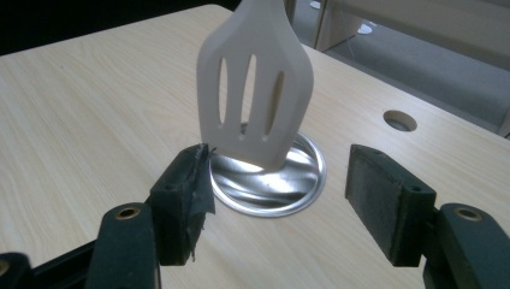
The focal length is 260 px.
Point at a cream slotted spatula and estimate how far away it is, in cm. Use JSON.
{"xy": [255, 34], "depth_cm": 16.2}
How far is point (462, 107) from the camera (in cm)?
166.0
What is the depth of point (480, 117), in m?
1.600
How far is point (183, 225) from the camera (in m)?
0.070
